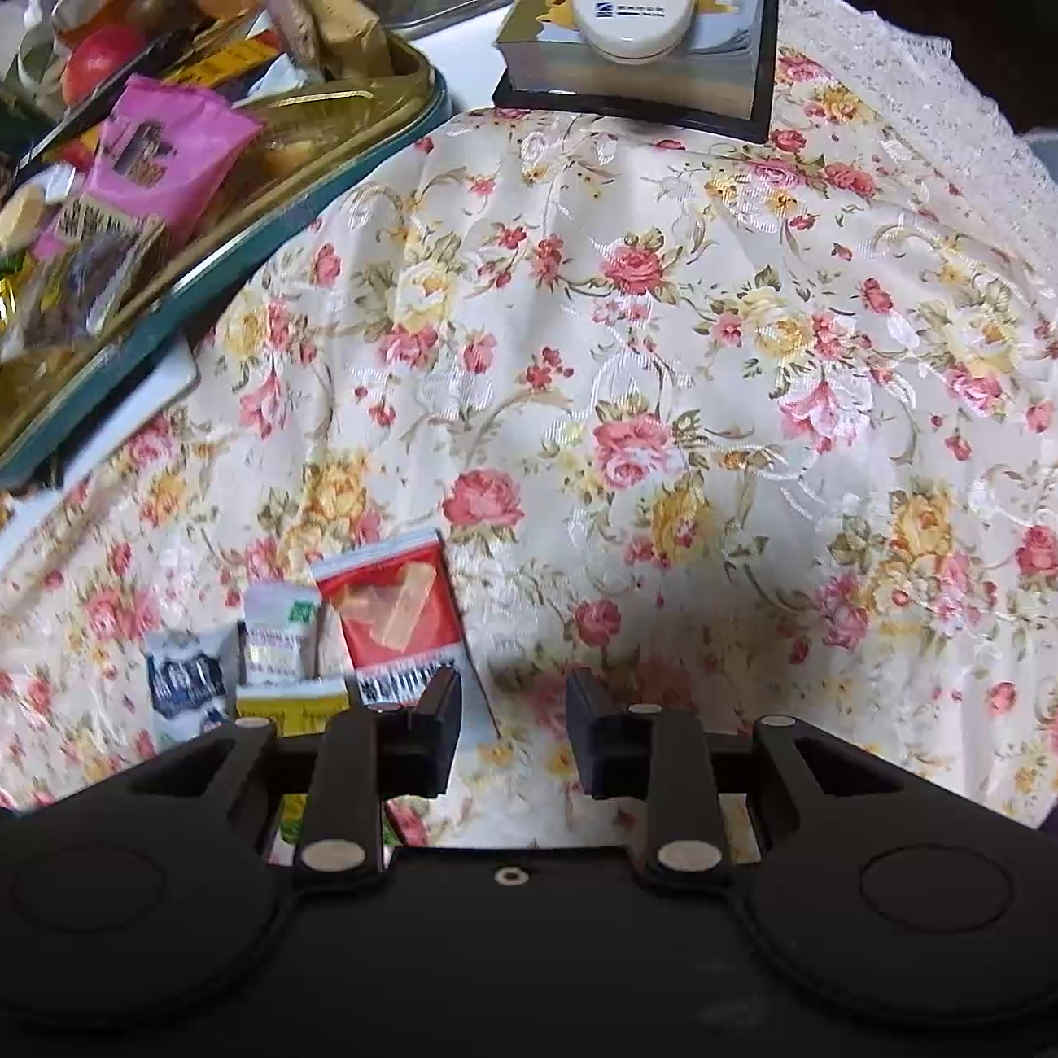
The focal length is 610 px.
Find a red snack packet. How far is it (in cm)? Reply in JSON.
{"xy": [389, 596], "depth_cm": 20.3}
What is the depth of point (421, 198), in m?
0.214
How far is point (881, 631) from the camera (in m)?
0.177
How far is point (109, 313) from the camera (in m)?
0.172
